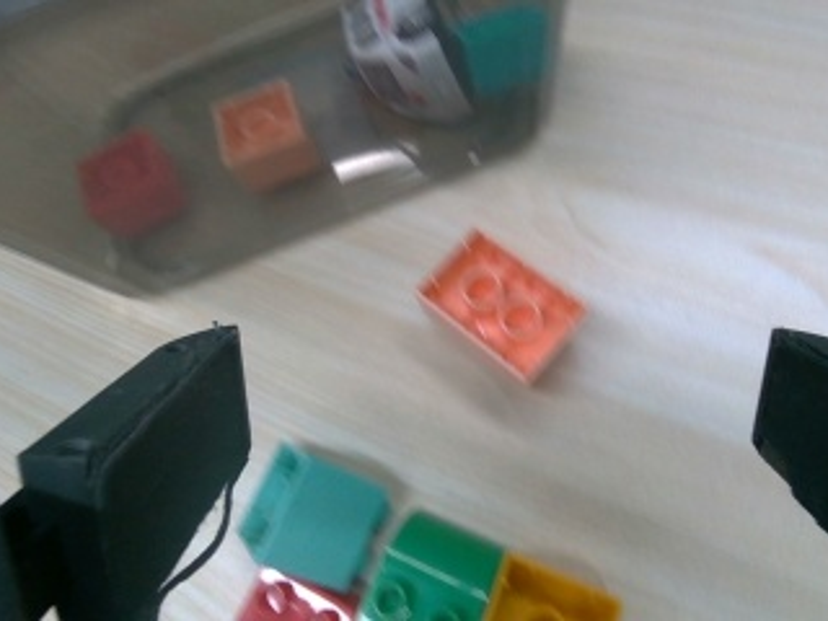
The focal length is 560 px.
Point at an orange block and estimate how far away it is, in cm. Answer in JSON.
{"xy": [492, 298], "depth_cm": 18.2}
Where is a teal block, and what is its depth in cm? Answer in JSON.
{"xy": [319, 511], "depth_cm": 16.2}
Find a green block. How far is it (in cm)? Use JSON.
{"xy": [433, 586], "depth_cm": 15.5}
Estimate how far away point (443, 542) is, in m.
0.164
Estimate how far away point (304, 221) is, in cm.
21.5
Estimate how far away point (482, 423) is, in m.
0.189
